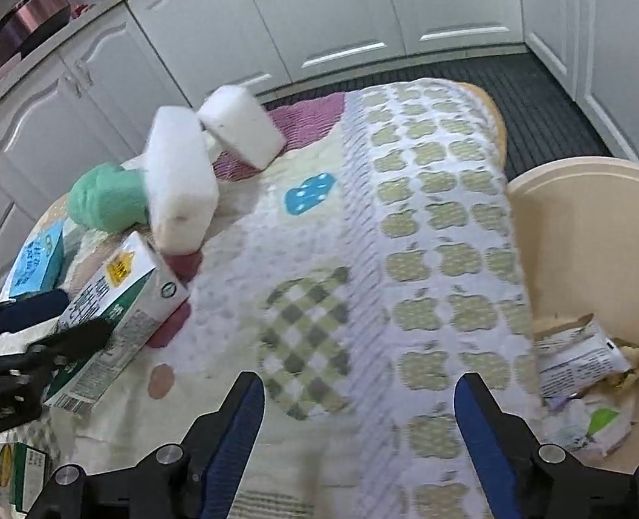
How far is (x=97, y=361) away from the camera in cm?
18.6

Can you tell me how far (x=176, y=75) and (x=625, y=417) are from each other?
5.627 feet

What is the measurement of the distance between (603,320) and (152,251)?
1.548 ft

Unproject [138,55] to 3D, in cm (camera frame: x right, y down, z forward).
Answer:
(-70.0, -77.7, 113.9)

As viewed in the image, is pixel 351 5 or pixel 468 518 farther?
pixel 351 5

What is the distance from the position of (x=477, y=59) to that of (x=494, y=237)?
136.1 cm

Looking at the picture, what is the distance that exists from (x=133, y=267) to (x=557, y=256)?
36.3cm

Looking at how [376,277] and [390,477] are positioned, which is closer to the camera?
[390,477]

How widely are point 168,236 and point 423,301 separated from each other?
149mm

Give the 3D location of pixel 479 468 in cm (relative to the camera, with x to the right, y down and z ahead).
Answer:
(4.0, 5.3, 7.8)

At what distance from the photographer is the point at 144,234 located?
0.275 meters

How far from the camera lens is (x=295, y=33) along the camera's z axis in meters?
1.196

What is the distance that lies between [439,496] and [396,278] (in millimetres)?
95

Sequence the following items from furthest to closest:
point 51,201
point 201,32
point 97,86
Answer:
point 201,32, point 97,86, point 51,201

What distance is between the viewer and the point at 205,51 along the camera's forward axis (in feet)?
4.127

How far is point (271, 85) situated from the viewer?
1394 millimetres

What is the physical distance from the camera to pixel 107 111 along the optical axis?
100.8 centimetres

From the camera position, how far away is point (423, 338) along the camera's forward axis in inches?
5.67

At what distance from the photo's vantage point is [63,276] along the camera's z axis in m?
0.303

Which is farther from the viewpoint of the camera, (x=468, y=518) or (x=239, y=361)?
(x=239, y=361)

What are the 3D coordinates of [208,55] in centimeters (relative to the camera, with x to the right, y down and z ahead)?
(-45.1, -81.1, 127.4)

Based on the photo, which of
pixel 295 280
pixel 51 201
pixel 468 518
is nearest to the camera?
pixel 468 518

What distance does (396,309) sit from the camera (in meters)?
0.157
